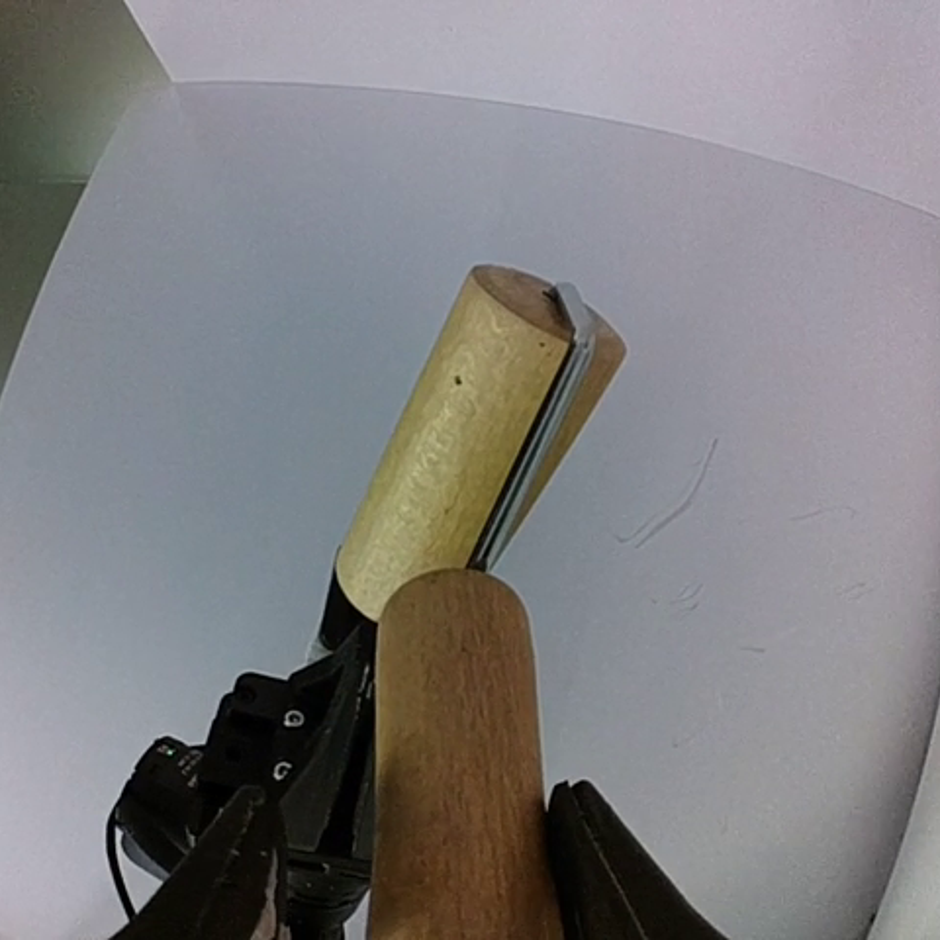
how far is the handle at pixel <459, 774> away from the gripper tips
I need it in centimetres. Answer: 1.2 cm.
